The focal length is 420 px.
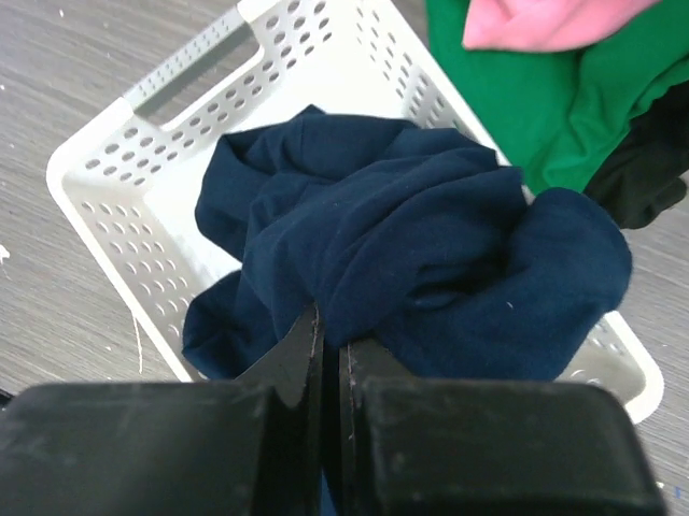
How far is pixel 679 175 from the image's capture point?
11.09 inches

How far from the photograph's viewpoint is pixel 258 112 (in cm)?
29.7

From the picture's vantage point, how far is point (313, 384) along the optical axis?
8.8 cm

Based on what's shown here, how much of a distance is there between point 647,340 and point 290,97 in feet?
0.985

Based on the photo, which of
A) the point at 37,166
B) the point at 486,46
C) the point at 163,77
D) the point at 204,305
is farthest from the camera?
the point at 37,166

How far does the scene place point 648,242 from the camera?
0.287 metres

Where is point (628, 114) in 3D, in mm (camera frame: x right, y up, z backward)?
(165, 84, -238)

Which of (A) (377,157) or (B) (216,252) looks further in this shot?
(B) (216,252)

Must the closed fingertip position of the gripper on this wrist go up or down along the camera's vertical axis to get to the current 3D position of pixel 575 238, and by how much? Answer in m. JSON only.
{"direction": "up", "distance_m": 0.027}

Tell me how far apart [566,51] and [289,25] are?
170 millimetres

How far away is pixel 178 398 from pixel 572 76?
0.301 m

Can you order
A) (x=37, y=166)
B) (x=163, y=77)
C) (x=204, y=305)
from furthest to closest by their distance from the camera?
(x=37, y=166), (x=204, y=305), (x=163, y=77)

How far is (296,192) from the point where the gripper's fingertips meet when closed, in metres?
0.111

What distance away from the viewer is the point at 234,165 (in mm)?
268

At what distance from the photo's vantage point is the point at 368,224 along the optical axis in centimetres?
12.7

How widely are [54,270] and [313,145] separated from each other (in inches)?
9.01

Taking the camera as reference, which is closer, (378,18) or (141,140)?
(378,18)

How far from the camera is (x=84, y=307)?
1.056 ft

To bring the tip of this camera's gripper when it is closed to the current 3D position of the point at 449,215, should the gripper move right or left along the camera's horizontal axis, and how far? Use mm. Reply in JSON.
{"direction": "right", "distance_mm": 38}

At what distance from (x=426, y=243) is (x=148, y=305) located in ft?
0.577

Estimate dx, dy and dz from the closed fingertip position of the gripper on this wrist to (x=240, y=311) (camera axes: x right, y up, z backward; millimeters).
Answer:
(-56, -11, -100)

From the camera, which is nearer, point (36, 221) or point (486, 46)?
point (486, 46)

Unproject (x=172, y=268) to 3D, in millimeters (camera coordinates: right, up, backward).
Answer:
(-113, -4, -288)

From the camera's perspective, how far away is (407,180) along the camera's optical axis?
0.138 m

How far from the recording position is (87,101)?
1.044 ft

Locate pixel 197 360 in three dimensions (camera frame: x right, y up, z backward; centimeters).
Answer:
(-7.8, -5.4, -23.2)

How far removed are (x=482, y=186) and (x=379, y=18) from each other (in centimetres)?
13.8
